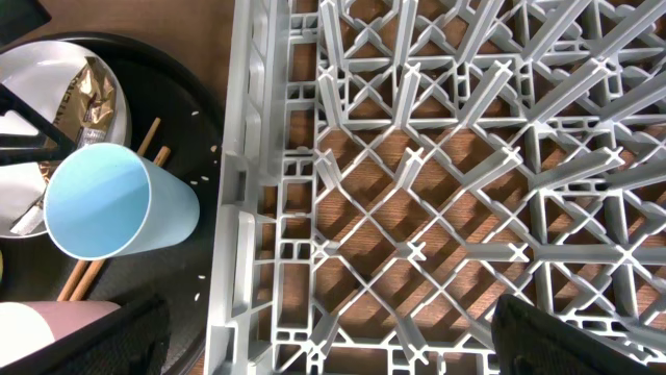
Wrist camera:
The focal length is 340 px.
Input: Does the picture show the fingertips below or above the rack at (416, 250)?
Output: below
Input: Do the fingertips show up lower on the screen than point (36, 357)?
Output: no
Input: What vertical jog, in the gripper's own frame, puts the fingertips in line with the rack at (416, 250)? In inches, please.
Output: 2.7 inches down
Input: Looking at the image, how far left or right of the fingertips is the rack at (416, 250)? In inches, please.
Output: 2.4 inches to the right
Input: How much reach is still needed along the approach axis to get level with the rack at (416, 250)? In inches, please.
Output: 5.0 inches
